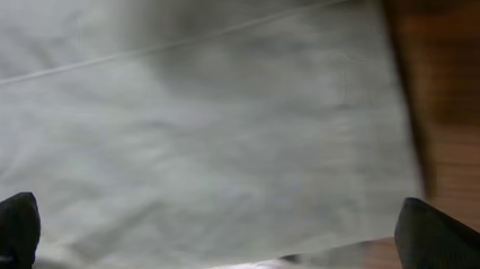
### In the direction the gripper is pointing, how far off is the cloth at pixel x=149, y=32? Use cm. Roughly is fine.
6

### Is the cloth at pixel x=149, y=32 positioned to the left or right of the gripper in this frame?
left

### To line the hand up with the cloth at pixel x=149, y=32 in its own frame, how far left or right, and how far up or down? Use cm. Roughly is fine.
left by 3, then up by 3

